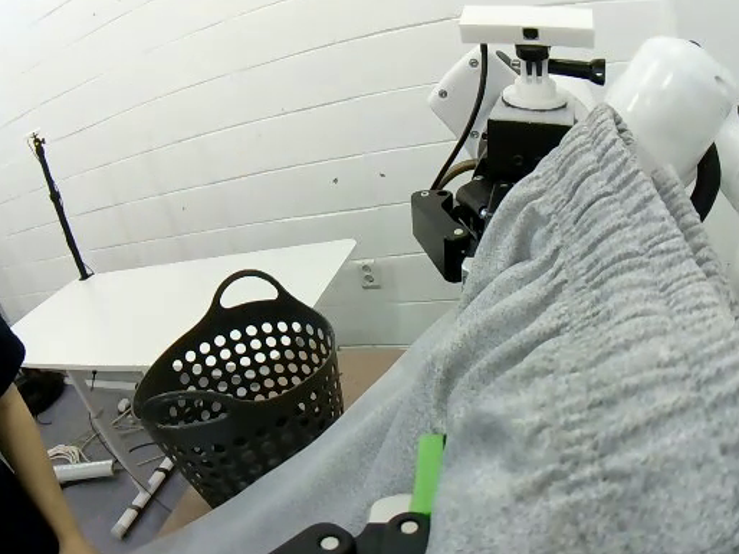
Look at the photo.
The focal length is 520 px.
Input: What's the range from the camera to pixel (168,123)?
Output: 179.9 cm.
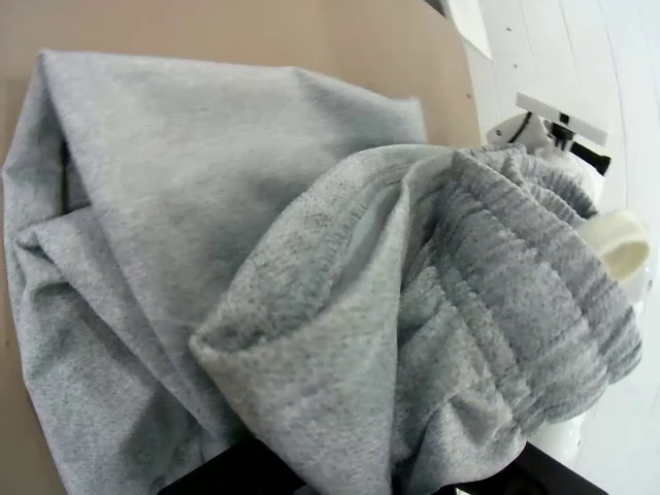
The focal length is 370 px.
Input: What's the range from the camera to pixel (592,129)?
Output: 20.4 cm.
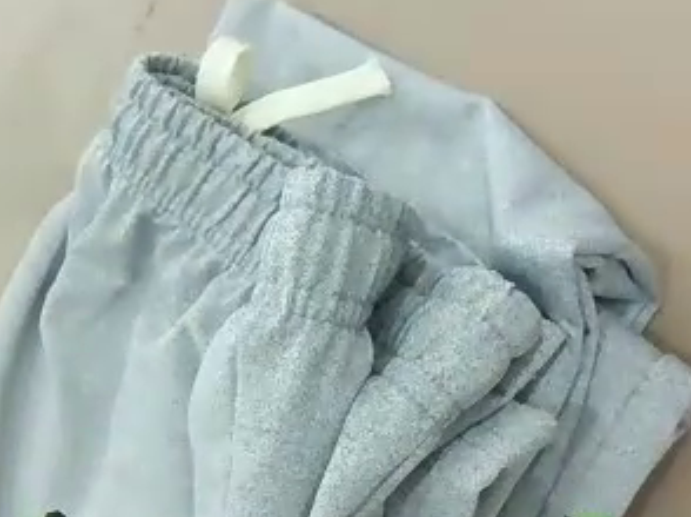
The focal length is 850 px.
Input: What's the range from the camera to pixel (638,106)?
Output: 25.8 cm.
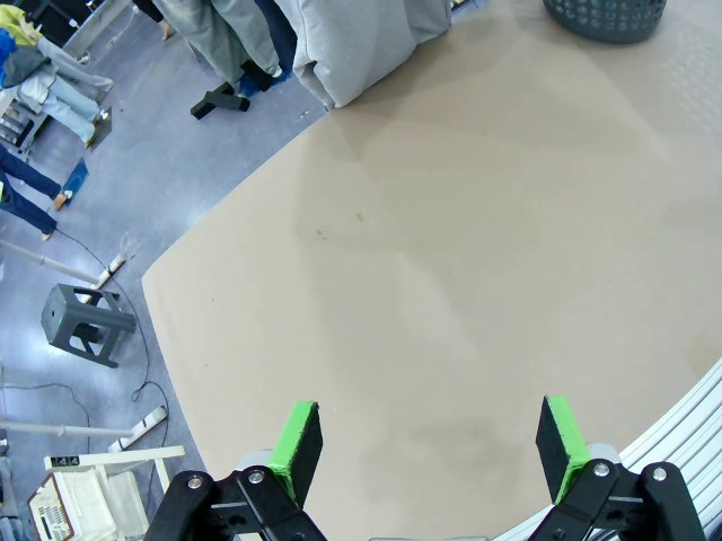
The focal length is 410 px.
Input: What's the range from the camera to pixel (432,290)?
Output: 45.1 cm.
